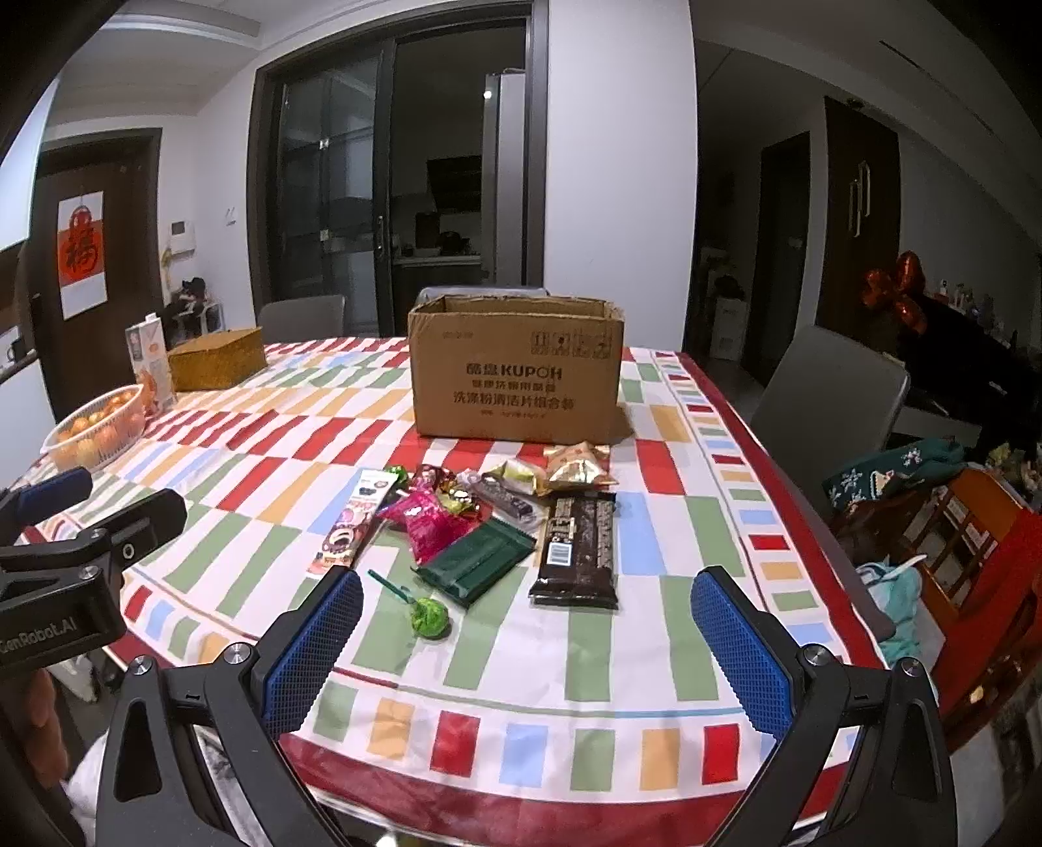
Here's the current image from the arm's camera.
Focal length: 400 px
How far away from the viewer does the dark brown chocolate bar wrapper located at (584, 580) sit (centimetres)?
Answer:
27.3
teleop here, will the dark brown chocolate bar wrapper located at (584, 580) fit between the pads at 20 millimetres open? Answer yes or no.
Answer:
No
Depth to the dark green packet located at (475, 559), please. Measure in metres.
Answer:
0.296
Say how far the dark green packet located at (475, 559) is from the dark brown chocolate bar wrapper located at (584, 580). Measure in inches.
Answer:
3.3
